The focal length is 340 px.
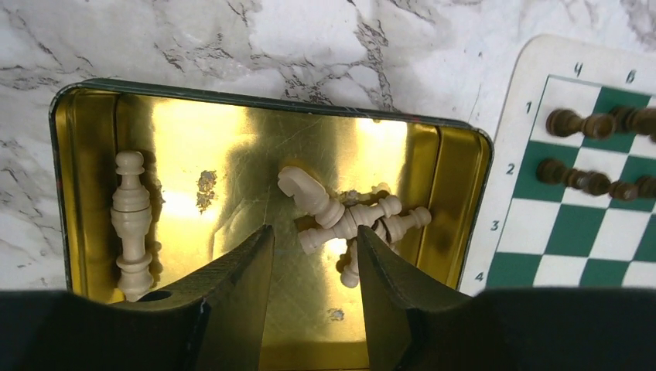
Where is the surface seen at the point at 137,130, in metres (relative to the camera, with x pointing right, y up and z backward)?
(-0.096, 0.029, -0.164)

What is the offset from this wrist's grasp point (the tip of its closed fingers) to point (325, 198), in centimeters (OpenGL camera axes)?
(0.4, 1.4, -2.7)

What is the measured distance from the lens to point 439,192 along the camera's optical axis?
18.7 cm

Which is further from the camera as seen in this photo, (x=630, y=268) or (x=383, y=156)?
(x=630, y=268)

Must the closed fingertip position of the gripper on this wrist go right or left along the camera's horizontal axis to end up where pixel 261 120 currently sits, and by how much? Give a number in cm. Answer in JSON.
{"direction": "left", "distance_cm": 2.9}

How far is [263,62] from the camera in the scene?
0.551ft

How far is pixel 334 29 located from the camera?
0.17 m

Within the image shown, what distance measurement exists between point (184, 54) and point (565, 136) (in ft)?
0.70

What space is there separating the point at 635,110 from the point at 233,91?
0.23m

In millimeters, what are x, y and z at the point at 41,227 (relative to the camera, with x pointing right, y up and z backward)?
(-152, -20, -173)

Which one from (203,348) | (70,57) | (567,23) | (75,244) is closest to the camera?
(203,348)

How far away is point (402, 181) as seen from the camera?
7.64 inches

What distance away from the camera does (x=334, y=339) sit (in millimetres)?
218

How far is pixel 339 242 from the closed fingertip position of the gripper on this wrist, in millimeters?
52

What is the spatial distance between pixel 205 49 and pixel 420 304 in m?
0.15

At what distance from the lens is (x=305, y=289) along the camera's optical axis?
20.4 cm

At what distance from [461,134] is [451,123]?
0.80 inches

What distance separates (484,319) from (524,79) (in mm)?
197

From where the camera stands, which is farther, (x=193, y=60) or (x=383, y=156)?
(x=383, y=156)

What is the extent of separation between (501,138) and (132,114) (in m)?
0.20

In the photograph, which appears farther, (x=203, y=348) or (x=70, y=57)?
(x=70, y=57)

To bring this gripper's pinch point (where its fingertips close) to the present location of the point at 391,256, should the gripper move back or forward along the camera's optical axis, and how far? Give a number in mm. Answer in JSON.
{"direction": "back", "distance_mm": 45}

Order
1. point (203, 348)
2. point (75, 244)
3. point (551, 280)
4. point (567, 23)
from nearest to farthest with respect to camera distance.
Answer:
point (203, 348) → point (75, 244) → point (567, 23) → point (551, 280)

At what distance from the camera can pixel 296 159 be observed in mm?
181

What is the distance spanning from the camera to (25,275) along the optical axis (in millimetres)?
179

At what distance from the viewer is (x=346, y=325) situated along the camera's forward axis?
0.22 m

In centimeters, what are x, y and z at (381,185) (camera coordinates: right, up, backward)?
(2.9, 0.2, -19.3)
